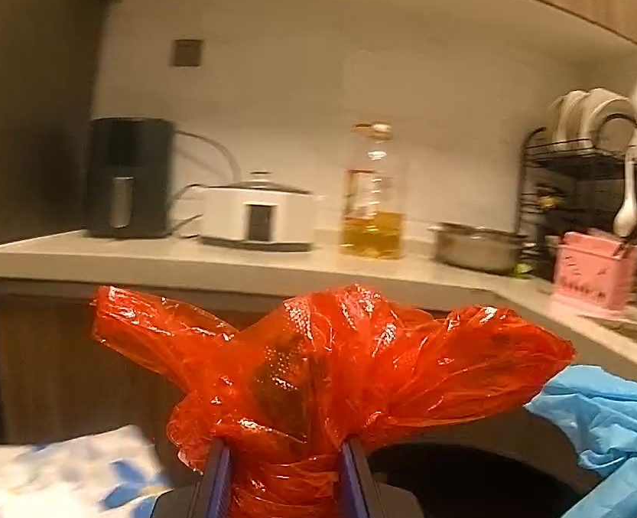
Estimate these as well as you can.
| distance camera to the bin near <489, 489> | 36.3 centimetres |
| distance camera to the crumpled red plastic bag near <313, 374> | 11.2 centimetres |
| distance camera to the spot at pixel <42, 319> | 76.5 centimetres |
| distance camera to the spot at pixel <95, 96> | 123.9 centimetres |
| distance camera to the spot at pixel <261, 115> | 129.4 centimetres |
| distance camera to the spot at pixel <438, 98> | 133.8 centimetres |
